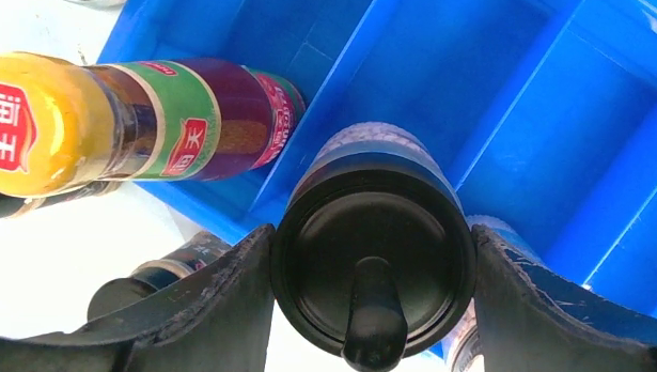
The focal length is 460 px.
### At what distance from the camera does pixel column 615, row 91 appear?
9.9in.

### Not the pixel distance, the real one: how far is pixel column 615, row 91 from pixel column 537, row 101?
1.8in.

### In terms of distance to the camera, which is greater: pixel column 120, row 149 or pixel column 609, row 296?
Pixel column 609, row 296.

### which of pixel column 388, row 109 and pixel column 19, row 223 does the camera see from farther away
Pixel column 19, row 223.

